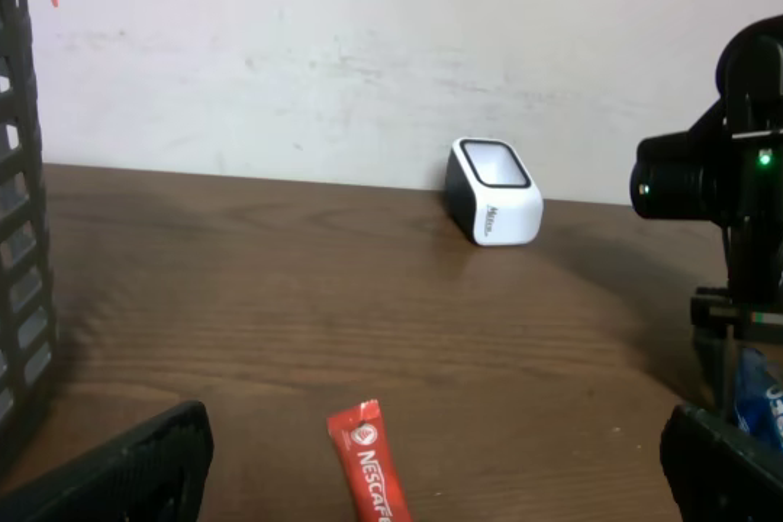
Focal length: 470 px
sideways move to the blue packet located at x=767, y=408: 229 millimeters to the right
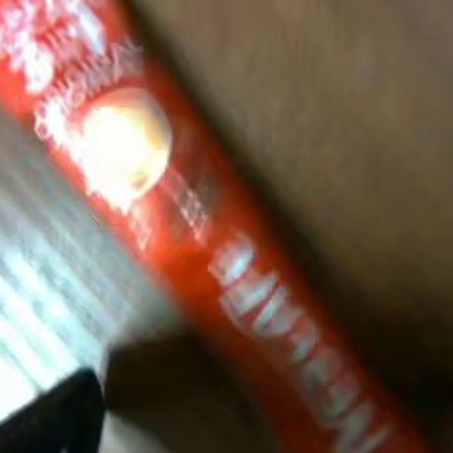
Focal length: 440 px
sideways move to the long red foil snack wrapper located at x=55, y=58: 41 millimeters to the left
